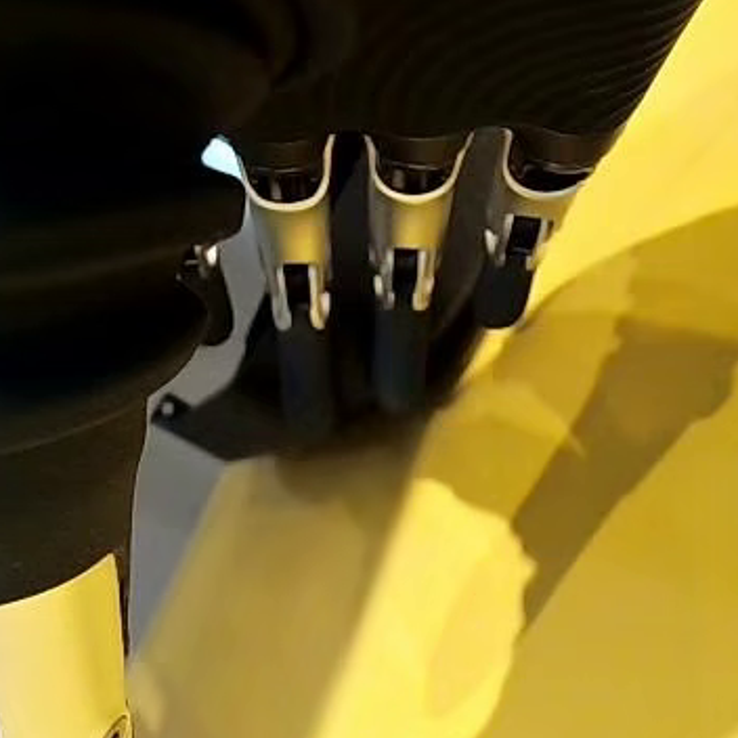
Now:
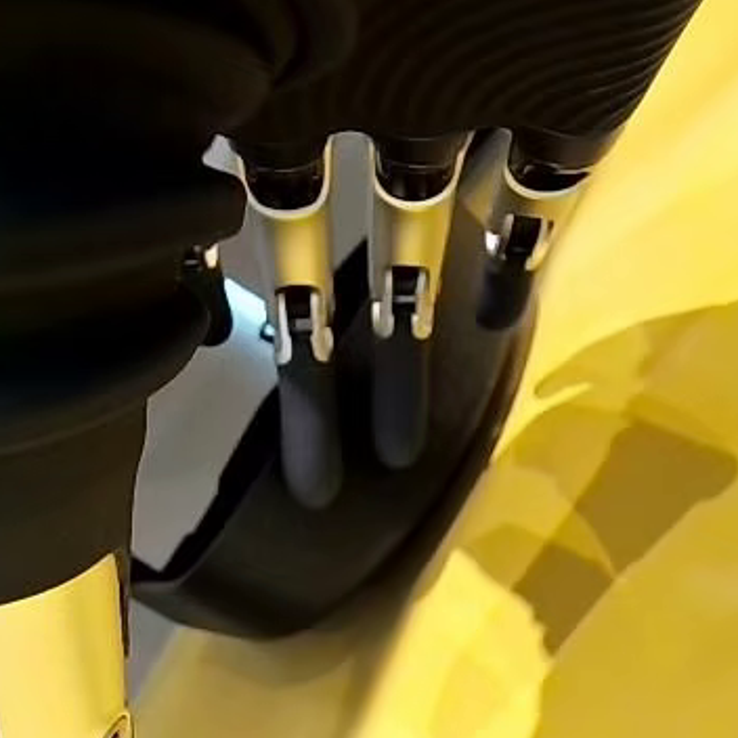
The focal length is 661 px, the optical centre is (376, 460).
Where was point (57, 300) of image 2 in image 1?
on the gripper
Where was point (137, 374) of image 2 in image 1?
on the gripper
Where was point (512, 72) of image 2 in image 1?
on the gripper
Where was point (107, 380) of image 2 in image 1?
on the gripper
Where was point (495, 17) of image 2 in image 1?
on the gripper
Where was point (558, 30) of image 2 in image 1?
on the gripper
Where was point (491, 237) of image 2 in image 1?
on the gripper
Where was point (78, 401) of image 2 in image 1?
on the gripper
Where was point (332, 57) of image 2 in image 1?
on the gripper
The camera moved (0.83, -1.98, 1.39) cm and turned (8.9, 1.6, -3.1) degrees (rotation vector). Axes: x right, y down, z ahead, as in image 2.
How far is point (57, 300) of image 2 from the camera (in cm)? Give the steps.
Match in image 1: it moves with the camera, so can't triangulate
Depth: about 5.3 cm
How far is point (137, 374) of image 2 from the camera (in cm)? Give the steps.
Match in image 1: it moves with the camera, so can't triangulate
Depth: about 5.9 cm
